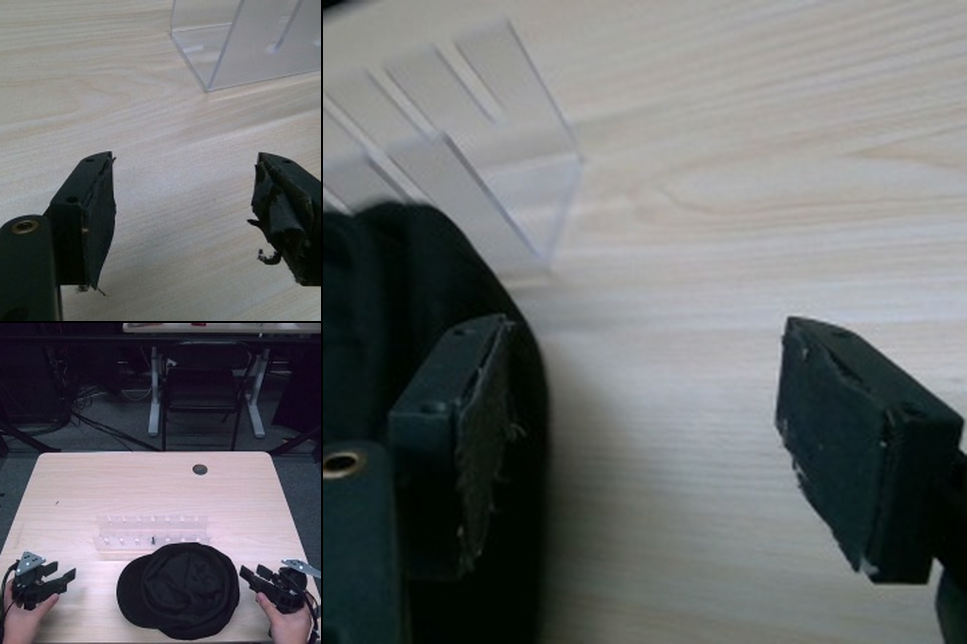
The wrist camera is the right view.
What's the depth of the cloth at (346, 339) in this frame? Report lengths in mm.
I'd estimate 153 mm.

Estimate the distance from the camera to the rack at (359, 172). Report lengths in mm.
Somewhere near 196 mm.

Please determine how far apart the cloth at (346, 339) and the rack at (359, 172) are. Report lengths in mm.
The distance is about 74 mm.

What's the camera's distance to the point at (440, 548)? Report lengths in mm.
Maybe 71 mm.

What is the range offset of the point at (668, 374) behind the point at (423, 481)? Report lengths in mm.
116 mm, approximately.

